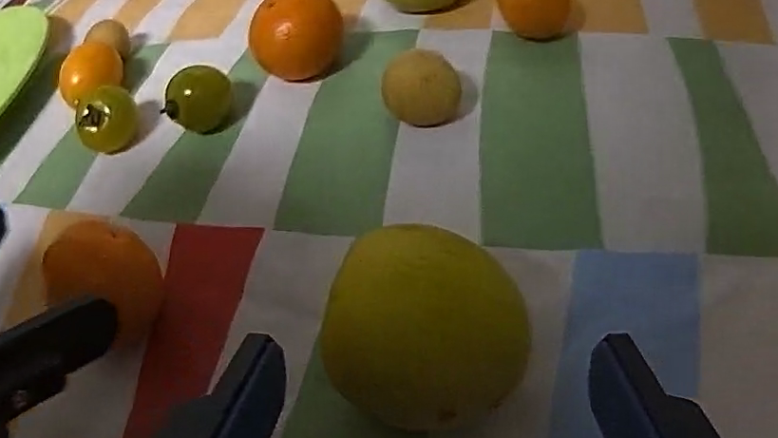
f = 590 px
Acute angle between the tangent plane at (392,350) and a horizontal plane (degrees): 36
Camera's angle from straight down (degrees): 39
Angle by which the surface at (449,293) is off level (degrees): 19
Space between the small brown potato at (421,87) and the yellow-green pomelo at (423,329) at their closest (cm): 7.9
